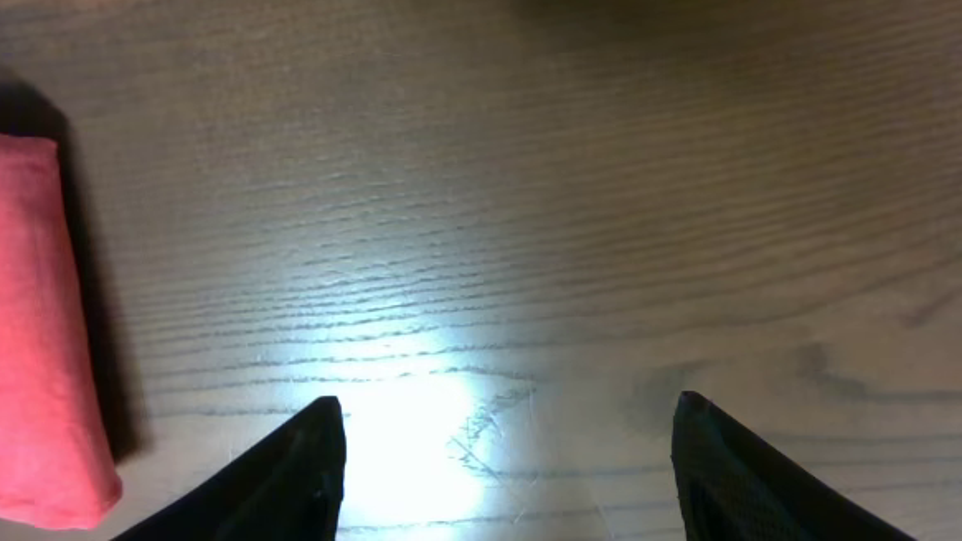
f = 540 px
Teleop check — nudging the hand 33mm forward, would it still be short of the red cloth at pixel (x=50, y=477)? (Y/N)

Y

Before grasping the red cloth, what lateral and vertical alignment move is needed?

left 176mm / down 97mm

